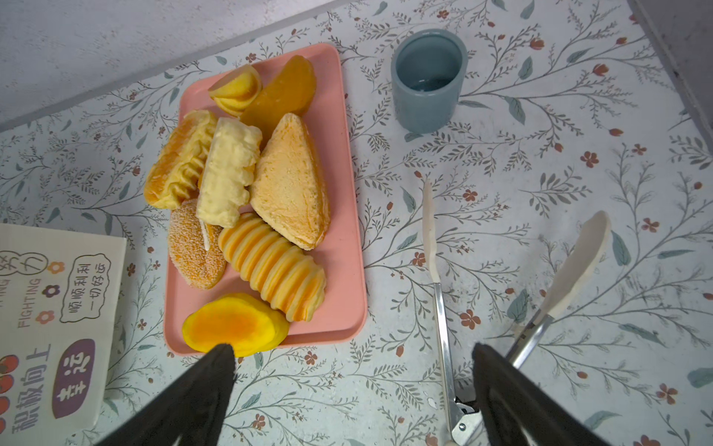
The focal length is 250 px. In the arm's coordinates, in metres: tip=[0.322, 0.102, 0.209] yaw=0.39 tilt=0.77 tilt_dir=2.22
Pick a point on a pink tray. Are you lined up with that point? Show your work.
Pink tray: at (338, 321)
Spot straight below the gripper: (394, 314)
Error right in the image ≈ -0.065 m
Error up in the image ≈ -0.007 m
Image right, in the arm's axes = (cos(yaw), sin(yaw)) = (cos(0.39), sin(0.39)) = (0.925, 0.380)
Image up, in the arm's axes = (-sin(yaw), cos(yaw)) = (-0.380, 0.925)
Move = error right · image right + error up · image up = -0.065 · (0.925, 0.380) + (-0.007) · (-0.380, 0.925) = (-0.057, -0.031) m
Target = tip + move = (0.322, 0.102) + (-0.057, -0.031) = (0.265, 0.071) m
Length of the move = √((-0.057)² + (-0.031)²) = 0.065 m
Lined up (within 0.02 m)? 0.065 ≥ 0.02, so no
